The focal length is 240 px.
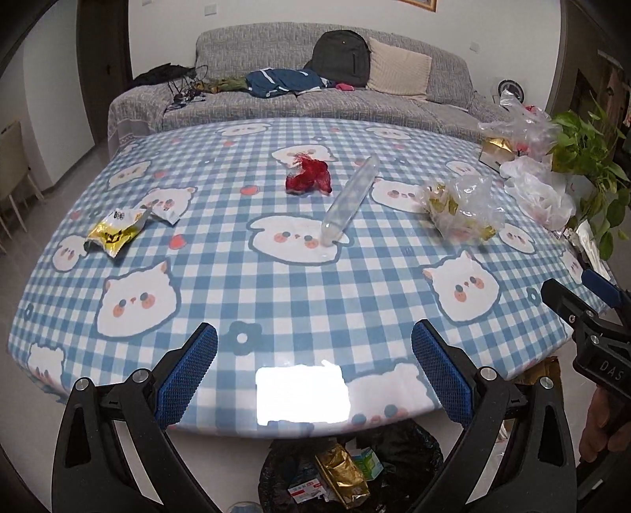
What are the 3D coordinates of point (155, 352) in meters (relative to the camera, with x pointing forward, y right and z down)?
(0.160, -0.131, 0.078)

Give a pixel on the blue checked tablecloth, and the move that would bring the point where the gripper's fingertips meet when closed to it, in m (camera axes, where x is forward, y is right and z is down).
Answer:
(275, 299), offset (0.073, -0.032, 0.000)

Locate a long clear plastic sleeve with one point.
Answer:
(349, 201)

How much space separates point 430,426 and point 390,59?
175.4 centimetres

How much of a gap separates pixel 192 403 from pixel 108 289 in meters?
0.16

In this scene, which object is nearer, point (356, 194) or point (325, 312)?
point (325, 312)

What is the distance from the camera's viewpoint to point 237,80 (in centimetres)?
98.0

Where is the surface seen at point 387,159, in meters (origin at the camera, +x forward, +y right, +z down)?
(0.396, 0.132, -0.178)

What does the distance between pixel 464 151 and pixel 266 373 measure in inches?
26.03

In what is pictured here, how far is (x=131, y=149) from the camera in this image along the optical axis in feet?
1.42

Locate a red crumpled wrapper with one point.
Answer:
(310, 177)

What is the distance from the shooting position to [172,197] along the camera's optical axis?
0.964ft

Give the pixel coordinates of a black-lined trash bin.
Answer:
[350,469]

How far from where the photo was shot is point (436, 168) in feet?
1.32

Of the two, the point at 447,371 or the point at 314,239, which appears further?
the point at 314,239

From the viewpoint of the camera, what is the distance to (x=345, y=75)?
1.09 meters

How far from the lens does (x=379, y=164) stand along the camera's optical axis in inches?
14.64

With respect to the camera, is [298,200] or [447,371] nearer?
[447,371]

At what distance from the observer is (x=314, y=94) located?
3.133ft

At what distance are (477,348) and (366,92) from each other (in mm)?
1360

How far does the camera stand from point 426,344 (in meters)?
0.09

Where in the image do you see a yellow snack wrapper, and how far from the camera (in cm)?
(114, 231), 23.0 cm
